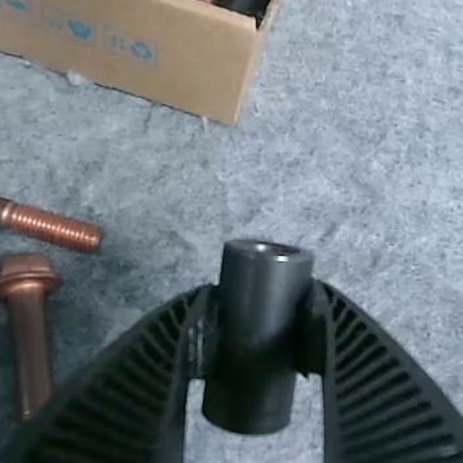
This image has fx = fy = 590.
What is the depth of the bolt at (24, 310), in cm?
16.2
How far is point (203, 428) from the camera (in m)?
0.17
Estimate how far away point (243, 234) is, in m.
0.21
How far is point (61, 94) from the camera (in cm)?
22.4
